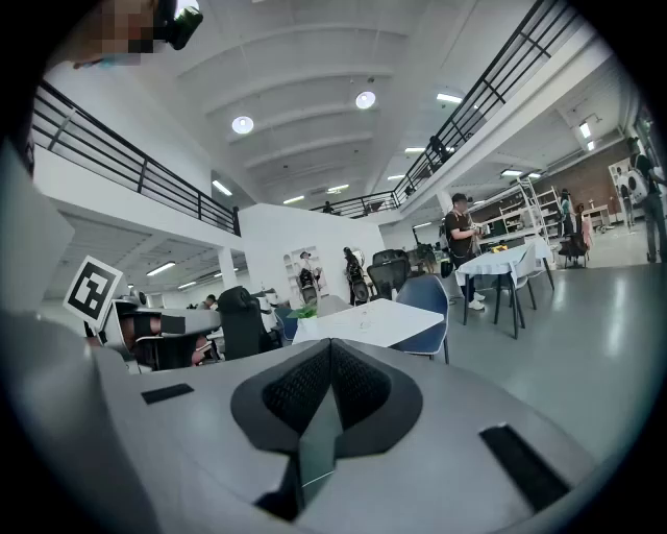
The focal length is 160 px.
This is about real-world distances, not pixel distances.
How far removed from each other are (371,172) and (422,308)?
7572 millimetres

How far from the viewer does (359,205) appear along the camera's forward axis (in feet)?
20.06

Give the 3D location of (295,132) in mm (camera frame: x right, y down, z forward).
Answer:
(-1303, -4573, 4432)

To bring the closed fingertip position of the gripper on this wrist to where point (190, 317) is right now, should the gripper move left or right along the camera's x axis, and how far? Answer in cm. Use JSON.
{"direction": "left", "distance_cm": 16.8}

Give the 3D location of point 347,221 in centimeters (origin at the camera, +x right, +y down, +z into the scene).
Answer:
(40.3, -119.4, 424.8)

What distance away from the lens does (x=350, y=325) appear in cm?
83.6

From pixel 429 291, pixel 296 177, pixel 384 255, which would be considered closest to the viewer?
pixel 429 291

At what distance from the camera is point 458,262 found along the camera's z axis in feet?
5.94

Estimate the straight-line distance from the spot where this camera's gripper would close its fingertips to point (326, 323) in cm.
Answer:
93.3

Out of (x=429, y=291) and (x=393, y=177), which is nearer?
(x=429, y=291)

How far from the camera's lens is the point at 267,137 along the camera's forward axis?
4240 millimetres

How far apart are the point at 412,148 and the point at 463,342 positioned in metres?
7.44

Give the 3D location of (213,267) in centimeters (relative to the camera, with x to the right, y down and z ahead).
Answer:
(-438.5, 10.5, 493.2)

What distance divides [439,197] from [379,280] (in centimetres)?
334.7

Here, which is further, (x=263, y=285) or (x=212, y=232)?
(x=263, y=285)

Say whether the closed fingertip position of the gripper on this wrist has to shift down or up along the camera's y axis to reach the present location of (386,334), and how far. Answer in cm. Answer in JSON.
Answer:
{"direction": "down", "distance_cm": 23.7}

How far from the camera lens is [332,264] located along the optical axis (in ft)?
13.37

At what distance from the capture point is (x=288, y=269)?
3.98 meters

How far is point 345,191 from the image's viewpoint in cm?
830.5

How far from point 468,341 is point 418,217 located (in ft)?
19.89

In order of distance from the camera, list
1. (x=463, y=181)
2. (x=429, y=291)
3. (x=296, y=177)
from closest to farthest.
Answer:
(x=429, y=291), (x=463, y=181), (x=296, y=177)

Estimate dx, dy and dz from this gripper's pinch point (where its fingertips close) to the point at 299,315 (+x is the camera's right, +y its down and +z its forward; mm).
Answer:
(-182, 235, 749)

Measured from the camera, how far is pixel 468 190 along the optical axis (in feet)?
12.45

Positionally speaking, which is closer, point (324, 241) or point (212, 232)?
point (212, 232)

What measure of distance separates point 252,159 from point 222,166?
139.3 cm

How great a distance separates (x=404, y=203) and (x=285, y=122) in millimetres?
4820

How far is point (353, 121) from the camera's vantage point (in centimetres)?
447.4
